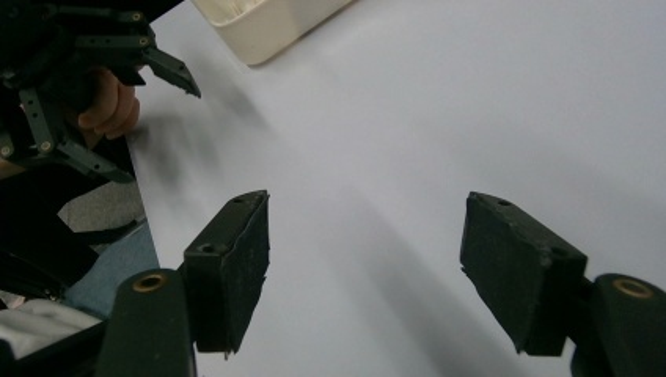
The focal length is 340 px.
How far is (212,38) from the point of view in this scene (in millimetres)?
397

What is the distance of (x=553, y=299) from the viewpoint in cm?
6.9

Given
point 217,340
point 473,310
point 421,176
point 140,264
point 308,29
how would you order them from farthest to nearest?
point 140,264
point 308,29
point 421,176
point 473,310
point 217,340

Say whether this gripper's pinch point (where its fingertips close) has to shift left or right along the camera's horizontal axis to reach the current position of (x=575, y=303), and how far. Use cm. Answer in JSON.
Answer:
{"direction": "right", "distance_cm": 4.0}

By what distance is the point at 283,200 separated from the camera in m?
0.220

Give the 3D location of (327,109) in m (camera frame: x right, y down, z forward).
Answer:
(-0.004, -0.059, 0.255)

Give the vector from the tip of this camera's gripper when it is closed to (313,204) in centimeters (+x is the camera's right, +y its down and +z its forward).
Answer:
(-2.0, 0.4, 9.6)

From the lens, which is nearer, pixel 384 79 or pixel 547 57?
pixel 547 57

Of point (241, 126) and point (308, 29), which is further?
point (308, 29)

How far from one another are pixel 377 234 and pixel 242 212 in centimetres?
10.7

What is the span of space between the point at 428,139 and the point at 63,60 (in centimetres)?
25.0

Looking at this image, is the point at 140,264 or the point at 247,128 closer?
the point at 247,128

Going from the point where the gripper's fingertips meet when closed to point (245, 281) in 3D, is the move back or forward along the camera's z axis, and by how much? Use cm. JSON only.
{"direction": "back", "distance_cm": 3.2}

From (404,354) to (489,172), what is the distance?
100mm

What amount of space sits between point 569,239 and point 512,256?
9.2 cm

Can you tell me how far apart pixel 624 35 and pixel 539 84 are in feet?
0.174

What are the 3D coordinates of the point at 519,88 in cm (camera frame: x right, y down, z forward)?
(11.0, -5.8, 19.9)

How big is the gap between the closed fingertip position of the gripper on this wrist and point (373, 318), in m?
0.072

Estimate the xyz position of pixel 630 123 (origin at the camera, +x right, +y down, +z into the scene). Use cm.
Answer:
(14.4, -3.1, 16.4)

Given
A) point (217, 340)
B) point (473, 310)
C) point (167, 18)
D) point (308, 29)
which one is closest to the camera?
point (217, 340)

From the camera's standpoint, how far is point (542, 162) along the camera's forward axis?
0.170m

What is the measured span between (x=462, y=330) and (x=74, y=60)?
0.955ft

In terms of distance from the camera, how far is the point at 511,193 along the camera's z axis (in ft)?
0.547

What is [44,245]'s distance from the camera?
433mm

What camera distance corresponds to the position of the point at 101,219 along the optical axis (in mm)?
1392

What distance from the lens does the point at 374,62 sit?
0.868 feet

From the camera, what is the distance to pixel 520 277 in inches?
2.93
